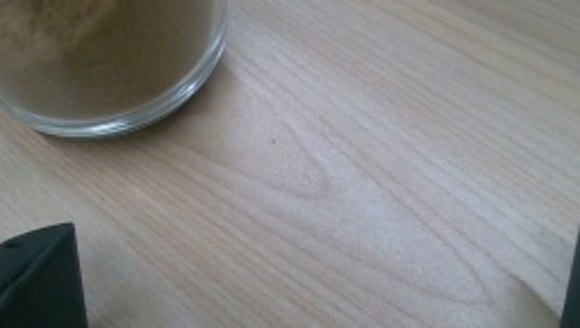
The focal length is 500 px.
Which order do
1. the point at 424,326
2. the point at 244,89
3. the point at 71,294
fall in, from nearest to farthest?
the point at 71,294
the point at 424,326
the point at 244,89

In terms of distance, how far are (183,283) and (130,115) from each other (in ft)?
0.145

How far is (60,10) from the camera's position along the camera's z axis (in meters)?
0.097

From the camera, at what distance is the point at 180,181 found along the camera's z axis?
0.426 ft

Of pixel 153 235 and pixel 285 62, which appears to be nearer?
pixel 153 235

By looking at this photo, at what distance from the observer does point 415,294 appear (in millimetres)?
115

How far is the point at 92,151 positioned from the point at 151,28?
0.140 feet

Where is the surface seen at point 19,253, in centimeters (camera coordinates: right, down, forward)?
(-4.2, 1.4, 7.4)

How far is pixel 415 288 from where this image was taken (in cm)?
11.6

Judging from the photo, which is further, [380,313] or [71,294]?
[380,313]

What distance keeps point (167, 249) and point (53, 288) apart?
4.4cm

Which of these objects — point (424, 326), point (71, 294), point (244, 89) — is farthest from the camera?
point (244, 89)

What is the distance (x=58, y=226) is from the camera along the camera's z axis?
0.084 metres

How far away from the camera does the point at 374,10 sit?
0.162 m

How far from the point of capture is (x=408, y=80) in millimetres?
147

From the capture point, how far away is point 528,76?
0.149m

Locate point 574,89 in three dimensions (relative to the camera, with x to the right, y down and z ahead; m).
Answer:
(0.082, -0.021, 0.146)

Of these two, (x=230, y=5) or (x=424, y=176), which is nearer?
(x=424, y=176)

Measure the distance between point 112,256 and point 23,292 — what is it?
0.051 meters

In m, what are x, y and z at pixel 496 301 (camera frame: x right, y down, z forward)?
(0.048, 0.032, 0.114)

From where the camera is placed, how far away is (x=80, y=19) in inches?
3.92

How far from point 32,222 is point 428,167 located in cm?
10.4

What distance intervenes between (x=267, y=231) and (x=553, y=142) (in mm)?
82
